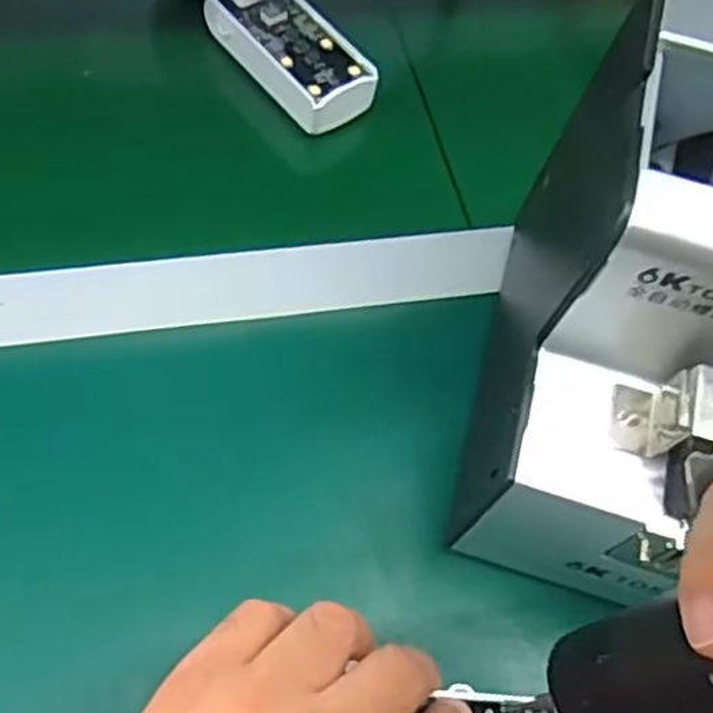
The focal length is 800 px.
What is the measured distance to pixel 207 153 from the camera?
2.396 ft

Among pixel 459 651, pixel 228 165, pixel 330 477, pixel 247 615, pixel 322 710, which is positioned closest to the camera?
pixel 322 710

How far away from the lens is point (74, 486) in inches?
13.67

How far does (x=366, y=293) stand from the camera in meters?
0.410

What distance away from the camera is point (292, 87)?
434 millimetres

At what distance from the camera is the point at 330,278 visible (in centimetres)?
41.3

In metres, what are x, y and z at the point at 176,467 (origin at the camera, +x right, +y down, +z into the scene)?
(-0.085, 0.053, 0.366)

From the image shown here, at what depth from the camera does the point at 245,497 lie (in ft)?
1.185

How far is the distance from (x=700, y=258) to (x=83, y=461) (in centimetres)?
26.2

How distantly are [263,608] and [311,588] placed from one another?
8.7cm

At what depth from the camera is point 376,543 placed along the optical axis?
1.120 feet

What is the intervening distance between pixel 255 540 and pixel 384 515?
5.8 centimetres

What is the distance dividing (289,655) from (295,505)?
13.4 cm

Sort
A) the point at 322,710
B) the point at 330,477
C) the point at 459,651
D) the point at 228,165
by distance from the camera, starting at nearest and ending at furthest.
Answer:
the point at 322,710 < the point at 459,651 < the point at 330,477 < the point at 228,165

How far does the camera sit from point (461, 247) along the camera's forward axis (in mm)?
415

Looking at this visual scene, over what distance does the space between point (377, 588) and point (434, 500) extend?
1.83 inches

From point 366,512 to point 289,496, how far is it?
0.037 metres

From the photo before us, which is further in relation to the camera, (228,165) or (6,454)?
(228,165)

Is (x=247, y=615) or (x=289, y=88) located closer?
(x=247, y=615)

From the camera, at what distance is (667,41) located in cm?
28.5

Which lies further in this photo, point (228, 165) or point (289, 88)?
point (228, 165)

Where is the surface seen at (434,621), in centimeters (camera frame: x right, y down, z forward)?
(3.1, 10.7, 31.9)

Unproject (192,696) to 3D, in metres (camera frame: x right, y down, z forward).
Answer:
(-0.046, 0.097, 0.216)
